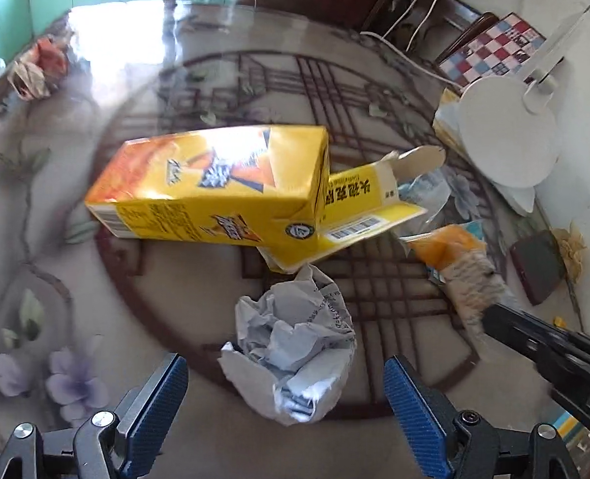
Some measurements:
Tell me: the point at (480,343) or the crumpled white paper ball near (294,343), which is nearer the camera? Answer: The crumpled white paper ball near (294,343)
does the point at (262,19) sit further than 60 centimetres away from the lens
Write 1 for yes and 0 for no. Answer: 0
What distance is the point at (102,85) from the camera at? Round it. Say it as you would aloud. Answer: Twenty-four centimetres
what depth is the point at (486,408) at
Round it. Say it as you would aloud. Answer: Nineteen centimetres
What depth would a depth sensor at the camera report for the point at (251,206)? Round it. Say it as you would aloud. Answer: Thirteen centimetres
Find the distance between the point at (160,172) and the camera. Round it. Say it as you would aloud. Answer: Fifteen centimetres
What's the range from the camera to the point at (41,335)? Round it. Say it as you would aloud. Answer: Thirteen centimetres
